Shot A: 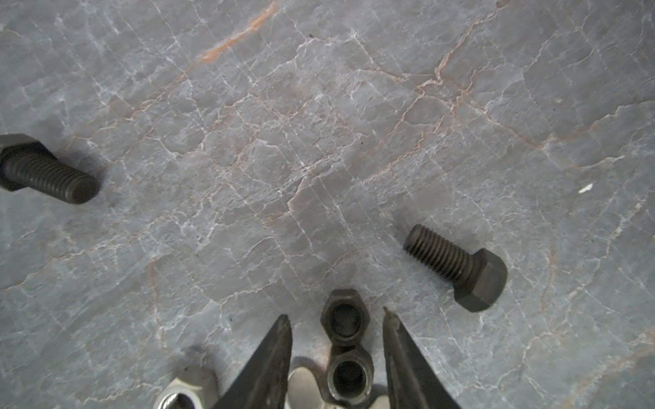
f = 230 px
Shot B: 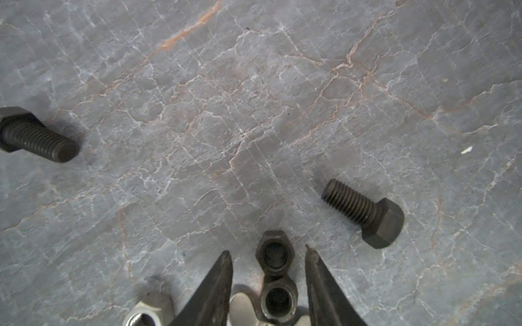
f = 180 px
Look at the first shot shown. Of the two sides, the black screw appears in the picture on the right.
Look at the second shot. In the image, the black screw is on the right.
